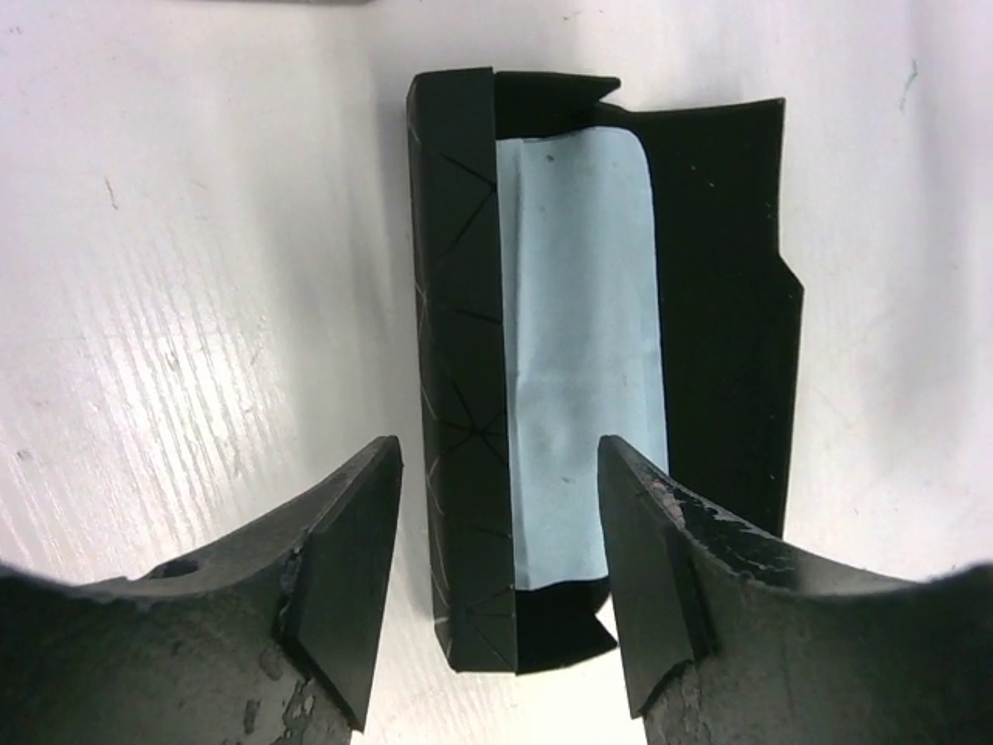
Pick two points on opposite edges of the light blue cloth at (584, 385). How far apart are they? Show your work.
Actual size ≈ 13.8 cm
Edges: (572, 133), (594, 578)
Size in the image = √((594 − 572)² + (578 − 133)²) = 446 px
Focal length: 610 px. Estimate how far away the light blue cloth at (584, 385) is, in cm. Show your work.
Distance from the camera = focal length × actual size ÷ size in the image = 610 × 13.8 ÷ 446 = 18.9 cm
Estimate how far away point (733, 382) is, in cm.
19.3
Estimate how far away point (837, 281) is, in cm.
21.7
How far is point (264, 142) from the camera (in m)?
0.157
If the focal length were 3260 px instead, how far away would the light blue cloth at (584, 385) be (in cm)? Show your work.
Distance from the camera = focal length × actual size ÷ size in the image = 3260 × 13.8 ÷ 446 = 100.9 cm
